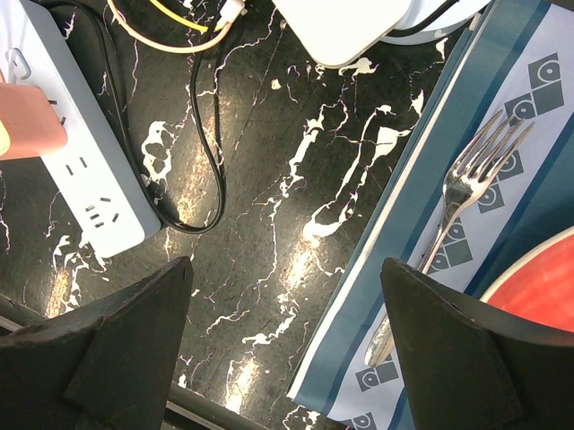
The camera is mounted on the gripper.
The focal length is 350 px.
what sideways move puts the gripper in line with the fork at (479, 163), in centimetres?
11.9 cm to the right.

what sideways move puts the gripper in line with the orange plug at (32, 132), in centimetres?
15.0 cm to the left.

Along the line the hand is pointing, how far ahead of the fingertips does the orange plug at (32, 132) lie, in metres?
0.090 m.

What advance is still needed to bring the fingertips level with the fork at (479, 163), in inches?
3.3 in.

